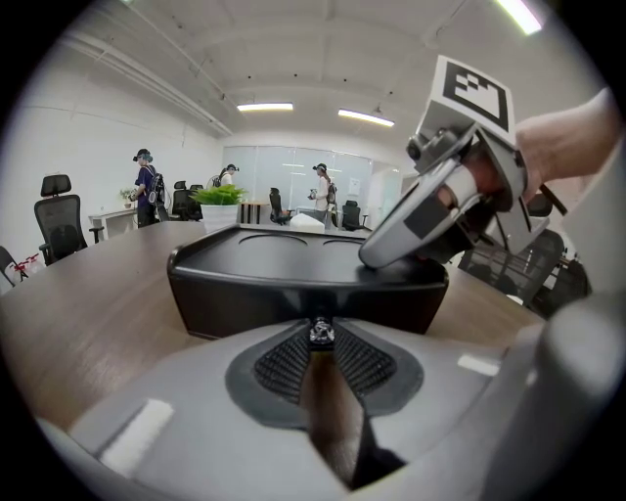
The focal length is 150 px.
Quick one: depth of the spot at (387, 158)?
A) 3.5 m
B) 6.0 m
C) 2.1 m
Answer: A) 3.5 m
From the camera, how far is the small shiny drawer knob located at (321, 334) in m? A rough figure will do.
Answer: 0.1 m.
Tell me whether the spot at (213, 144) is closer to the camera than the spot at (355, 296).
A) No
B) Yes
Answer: A) No
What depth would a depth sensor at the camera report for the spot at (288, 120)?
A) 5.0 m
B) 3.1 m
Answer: B) 3.1 m
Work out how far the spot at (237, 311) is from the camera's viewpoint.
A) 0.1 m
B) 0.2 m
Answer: A) 0.1 m
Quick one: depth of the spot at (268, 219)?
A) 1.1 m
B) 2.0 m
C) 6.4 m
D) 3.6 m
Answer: D) 3.6 m
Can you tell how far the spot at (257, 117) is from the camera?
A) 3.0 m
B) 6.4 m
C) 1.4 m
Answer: A) 3.0 m
